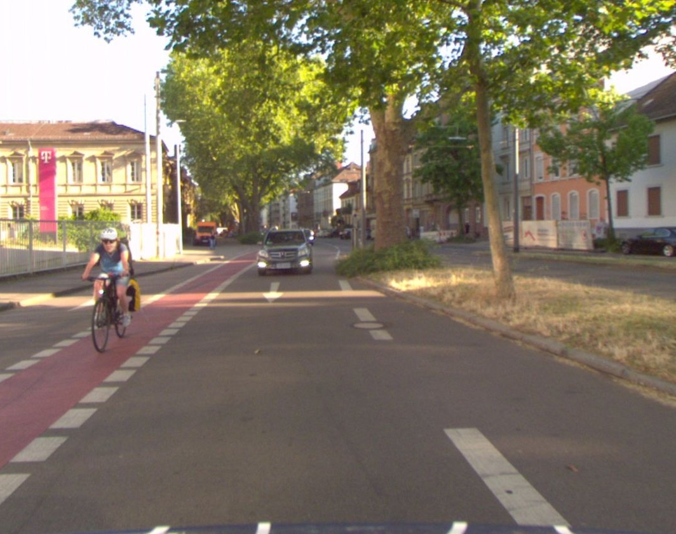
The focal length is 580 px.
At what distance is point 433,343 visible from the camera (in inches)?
332

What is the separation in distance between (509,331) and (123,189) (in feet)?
164

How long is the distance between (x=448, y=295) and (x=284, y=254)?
8312mm

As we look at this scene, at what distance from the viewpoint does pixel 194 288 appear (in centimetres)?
1684

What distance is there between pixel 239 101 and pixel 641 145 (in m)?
23.1

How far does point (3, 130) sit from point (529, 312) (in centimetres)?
5688

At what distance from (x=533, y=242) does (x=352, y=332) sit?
34.5m

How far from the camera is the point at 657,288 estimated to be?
16.2m

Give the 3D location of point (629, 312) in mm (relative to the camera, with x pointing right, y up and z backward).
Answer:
(4353, -673, -9579)

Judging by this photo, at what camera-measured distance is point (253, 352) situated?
7.82 m

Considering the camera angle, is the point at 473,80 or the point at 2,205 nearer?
the point at 473,80

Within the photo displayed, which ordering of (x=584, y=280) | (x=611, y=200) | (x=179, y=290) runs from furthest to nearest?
(x=611, y=200)
(x=584, y=280)
(x=179, y=290)

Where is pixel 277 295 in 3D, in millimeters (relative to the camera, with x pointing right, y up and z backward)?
(-1617, -698, -14420)

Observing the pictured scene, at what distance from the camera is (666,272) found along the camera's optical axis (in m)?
19.8

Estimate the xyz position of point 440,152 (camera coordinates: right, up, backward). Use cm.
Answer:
(916, 1082, -5537)

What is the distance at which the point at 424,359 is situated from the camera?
748cm

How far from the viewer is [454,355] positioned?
24.8 feet

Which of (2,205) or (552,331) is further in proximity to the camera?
(2,205)

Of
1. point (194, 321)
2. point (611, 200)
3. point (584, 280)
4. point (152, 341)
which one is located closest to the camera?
point (152, 341)

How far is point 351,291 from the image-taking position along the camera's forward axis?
49.5ft

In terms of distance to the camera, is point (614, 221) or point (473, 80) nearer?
point (473, 80)

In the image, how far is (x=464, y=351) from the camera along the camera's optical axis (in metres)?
7.82

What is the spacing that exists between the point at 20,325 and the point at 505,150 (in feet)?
171
